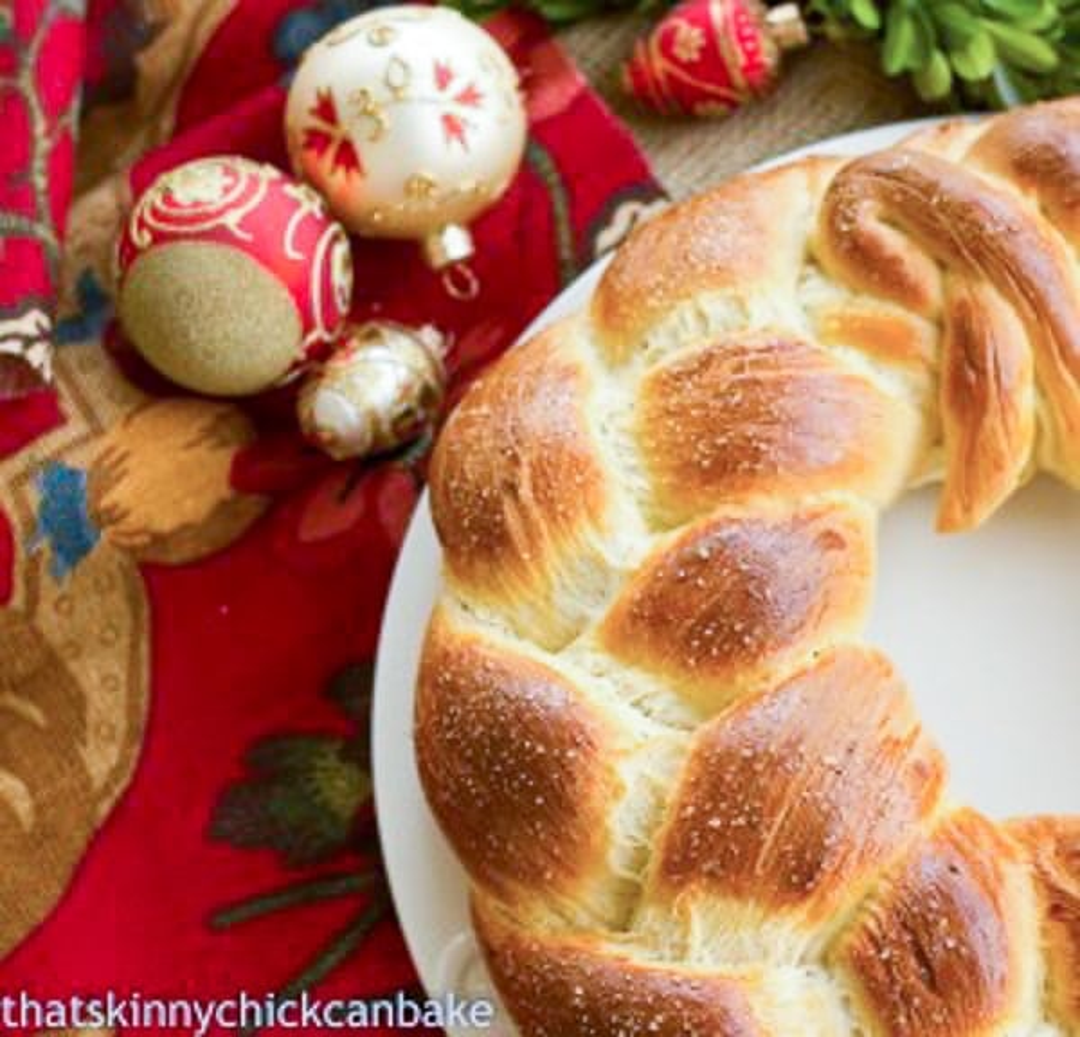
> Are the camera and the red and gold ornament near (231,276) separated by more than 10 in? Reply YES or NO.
YES
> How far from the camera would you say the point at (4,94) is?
74 cm, roughly.
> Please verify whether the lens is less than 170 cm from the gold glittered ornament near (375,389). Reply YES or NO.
YES
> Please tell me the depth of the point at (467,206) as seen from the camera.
Around 72 cm.
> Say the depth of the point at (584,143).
About 76 cm.
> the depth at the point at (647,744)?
Roughly 63 cm.
